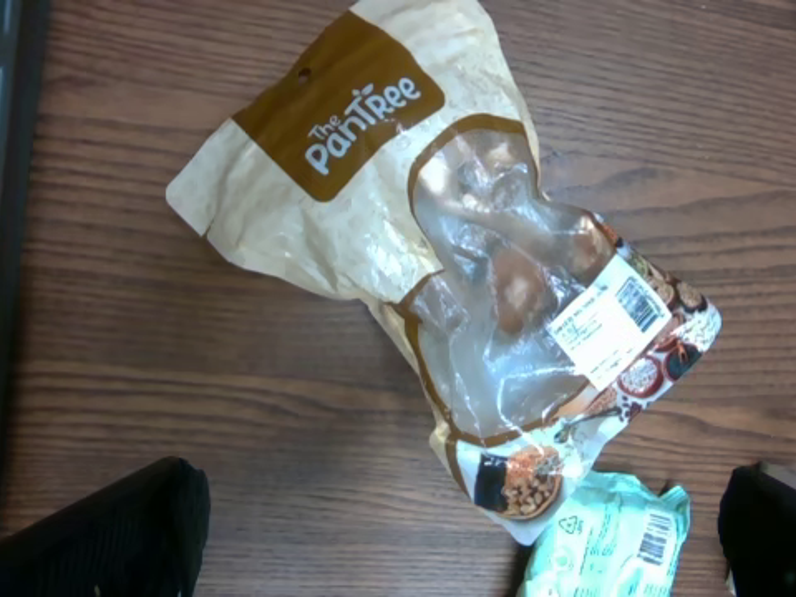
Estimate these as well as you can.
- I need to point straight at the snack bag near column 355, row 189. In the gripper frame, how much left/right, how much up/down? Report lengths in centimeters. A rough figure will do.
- The sideways and vertical offset from the gripper's axis to the snack bag near column 355, row 189 is 4 centimeters left and 2 centimeters up.
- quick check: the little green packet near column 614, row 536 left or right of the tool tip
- I'm going with right.
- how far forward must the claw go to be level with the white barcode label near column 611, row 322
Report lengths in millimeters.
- I'd say 134 millimeters.
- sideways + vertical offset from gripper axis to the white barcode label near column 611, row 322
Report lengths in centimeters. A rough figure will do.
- To center the white barcode label near column 611, row 322 on the tool axis, the gripper moves 7 centimeters right and 4 centimeters down.
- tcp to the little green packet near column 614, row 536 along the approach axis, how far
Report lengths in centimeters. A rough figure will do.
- 11 centimeters.
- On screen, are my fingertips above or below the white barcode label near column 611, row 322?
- The fingertips appear below the white barcode label near column 611, row 322 in the shot.
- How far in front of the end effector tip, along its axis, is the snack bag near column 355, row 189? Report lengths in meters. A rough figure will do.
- Still 0.13 meters.
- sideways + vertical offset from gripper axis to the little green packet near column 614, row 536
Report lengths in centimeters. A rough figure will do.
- It's 8 centimeters right and 14 centimeters down in the gripper's frame.
